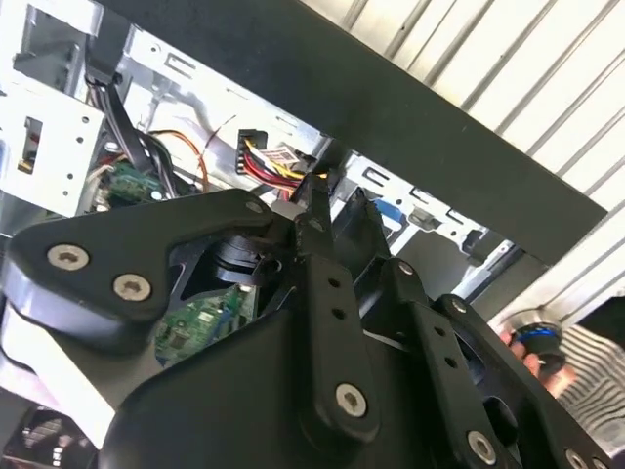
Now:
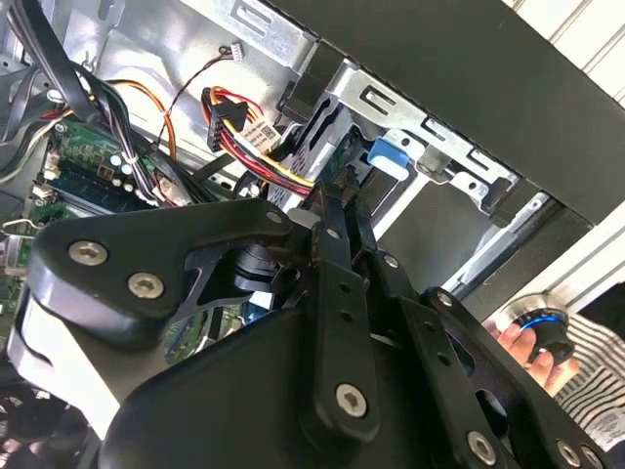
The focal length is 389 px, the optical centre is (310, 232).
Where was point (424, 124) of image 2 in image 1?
[412, 192]
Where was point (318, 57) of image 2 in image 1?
[331, 149]
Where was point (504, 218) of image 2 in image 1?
[478, 259]
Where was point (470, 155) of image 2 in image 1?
[448, 214]
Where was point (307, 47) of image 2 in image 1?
[322, 141]
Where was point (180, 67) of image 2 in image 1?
[210, 117]
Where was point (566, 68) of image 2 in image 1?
[516, 155]
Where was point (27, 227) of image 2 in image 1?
hidden
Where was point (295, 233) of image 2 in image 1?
moved
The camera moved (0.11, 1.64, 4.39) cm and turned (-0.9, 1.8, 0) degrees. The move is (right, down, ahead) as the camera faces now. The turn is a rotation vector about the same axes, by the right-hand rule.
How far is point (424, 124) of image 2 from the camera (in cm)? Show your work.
Match in image 1: (412, 192)
Lens distortion: small
Without the rotation = (412, 192) rotated by (0.9, -1.8, 0) degrees = (399, 186)
Disparity in y = 186 - 124 = 62 px
Pixels from centre = 186 - 232 = -46 px
Depth = (focal length * move down - pixels from centre * move ahead) / disparity = (389 * 1.64 - (-46) * 4.39) / 62 = (637.96 - (-201.94)) / 62 = 839.9 / 62 = 13.5 cm
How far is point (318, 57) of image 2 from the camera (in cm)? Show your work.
Match in image 1: (331, 149)
Lens distortion: small
Without the rotation = (331, 149) rotated by (0.9, -1.8, 0) degrees = (319, 143)
Disparity in y = 143 - 57 = 86 px
Pixels from centre = 143 - 232 = -89 px
Depth = (focal length * move down - pixels from centre * move ahead) / disparity = (389 * 1.64 - (-89) * 4.39) / 86 = (637.96 - (-390.71)) / 86 = 1028.67 / 86 = 12.0 cm
